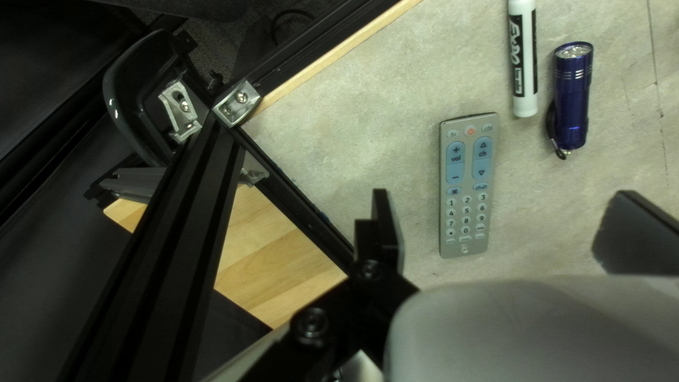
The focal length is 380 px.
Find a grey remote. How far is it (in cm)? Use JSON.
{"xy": [468, 186], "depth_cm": 33.6}
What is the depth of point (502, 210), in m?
0.392
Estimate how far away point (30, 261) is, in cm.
54.9
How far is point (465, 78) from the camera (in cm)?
30.0
